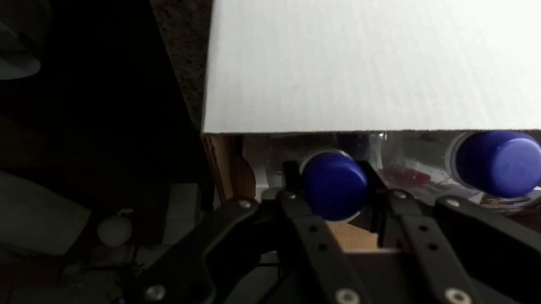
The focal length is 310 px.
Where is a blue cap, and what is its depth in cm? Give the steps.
Location: (498, 154)
Edge pixels: (498, 131), (498, 196)
Size in pixels = 196 - 131 = 65 px
Real size: about 3.0 cm
Distance = focal length * real size / size in pixels = 310 * 3.0 / 65 = 14.3 cm
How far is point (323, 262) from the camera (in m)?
0.082
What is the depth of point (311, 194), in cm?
14.1
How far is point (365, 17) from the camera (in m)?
0.181
